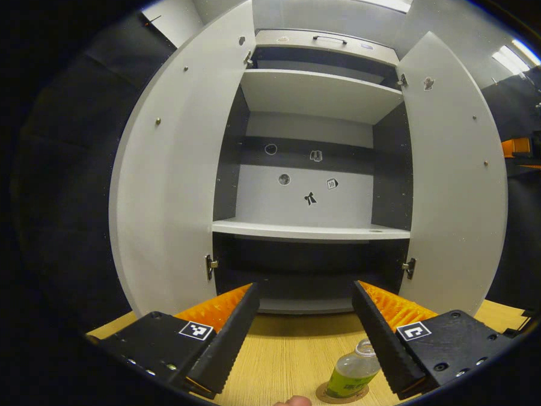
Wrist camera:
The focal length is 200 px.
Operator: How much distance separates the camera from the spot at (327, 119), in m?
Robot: 0.609 m
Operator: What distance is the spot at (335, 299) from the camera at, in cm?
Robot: 40.3 cm
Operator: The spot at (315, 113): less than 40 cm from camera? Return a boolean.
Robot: false
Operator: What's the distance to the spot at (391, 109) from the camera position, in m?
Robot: 0.459 m
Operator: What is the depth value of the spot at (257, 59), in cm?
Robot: 46.8 cm
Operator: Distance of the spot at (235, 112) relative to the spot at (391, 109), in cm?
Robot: 47.1 cm
